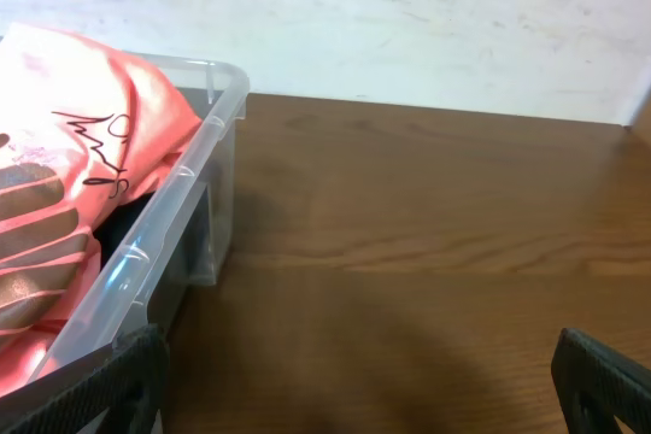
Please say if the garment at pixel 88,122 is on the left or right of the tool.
That's left.
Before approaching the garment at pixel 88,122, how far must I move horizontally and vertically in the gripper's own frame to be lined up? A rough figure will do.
You'd move 12 centimetres left and 4 centimetres up.
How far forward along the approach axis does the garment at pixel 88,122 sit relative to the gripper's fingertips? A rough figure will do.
Estimated 9 centimetres.
